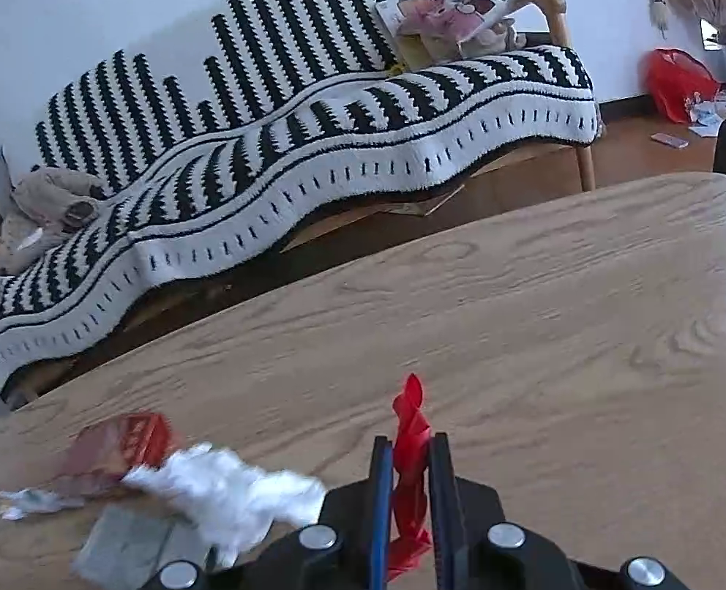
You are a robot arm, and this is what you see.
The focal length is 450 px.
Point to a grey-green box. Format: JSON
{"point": [127, 548]}
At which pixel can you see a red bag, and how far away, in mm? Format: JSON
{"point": [676, 80], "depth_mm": 1482}
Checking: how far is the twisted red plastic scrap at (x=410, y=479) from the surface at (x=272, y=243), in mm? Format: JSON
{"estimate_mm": 813}
